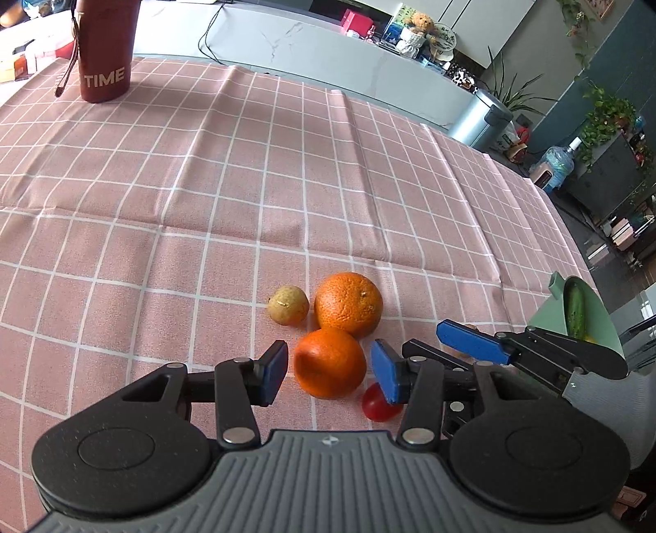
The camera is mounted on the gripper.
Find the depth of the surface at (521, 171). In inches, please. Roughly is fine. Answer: 77 in.
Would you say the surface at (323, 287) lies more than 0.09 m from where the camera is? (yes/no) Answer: Yes.
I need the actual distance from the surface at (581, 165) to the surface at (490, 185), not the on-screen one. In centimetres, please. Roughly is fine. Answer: 254 cm.
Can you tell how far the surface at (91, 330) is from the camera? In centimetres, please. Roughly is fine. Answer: 15 cm.
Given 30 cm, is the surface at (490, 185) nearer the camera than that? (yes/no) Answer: No.
